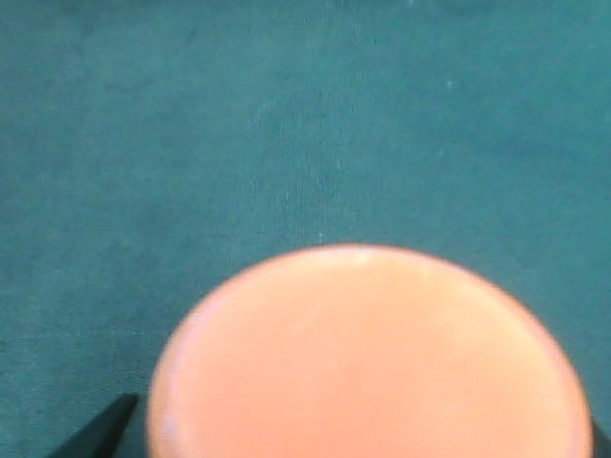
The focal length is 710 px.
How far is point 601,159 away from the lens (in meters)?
0.494

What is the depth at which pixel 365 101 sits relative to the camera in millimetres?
555

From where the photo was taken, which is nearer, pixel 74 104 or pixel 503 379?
pixel 503 379

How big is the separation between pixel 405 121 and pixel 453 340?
0.467 m

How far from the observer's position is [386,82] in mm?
566

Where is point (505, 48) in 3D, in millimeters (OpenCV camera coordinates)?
(163, -148, 579)

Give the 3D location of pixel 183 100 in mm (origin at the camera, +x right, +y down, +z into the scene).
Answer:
(-97, -103, 578)

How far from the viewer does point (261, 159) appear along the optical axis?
52.6 cm

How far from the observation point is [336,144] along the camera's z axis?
52.9 centimetres

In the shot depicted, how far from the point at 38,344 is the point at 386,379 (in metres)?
0.408

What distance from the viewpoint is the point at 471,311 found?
8.5cm

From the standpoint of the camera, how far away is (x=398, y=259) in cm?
9.1

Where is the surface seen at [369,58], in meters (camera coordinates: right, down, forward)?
(0.053, -0.141, 0.587)

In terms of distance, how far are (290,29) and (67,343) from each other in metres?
0.329

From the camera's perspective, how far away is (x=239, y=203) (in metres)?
0.501

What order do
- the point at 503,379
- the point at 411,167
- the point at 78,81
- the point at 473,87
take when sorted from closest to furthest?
the point at 503,379, the point at 411,167, the point at 473,87, the point at 78,81

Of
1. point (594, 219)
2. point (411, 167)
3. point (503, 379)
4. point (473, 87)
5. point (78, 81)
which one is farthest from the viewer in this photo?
point (78, 81)

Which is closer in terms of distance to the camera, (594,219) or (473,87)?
(594,219)

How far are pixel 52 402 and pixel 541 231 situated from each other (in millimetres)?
317

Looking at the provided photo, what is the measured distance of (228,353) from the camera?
80 mm

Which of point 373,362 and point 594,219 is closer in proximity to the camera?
point 373,362

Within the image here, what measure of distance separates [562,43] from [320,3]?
0.695ft

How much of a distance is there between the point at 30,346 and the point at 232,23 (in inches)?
13.13
